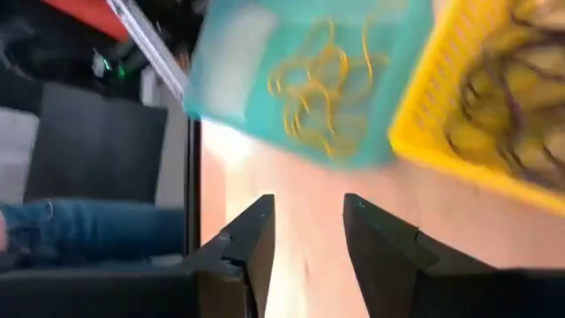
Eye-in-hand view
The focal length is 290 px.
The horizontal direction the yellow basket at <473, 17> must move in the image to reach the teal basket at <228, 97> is left.
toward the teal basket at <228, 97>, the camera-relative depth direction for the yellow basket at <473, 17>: farther
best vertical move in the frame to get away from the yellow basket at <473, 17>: down
